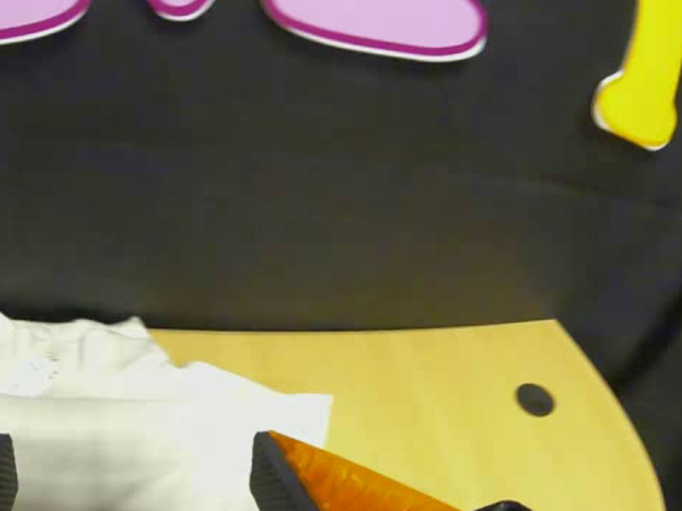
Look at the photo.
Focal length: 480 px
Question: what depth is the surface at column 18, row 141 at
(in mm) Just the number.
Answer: 234

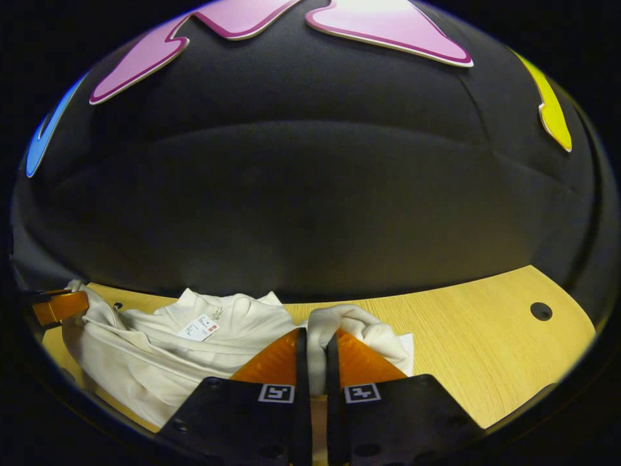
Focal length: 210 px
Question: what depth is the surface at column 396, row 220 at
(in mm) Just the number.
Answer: 194

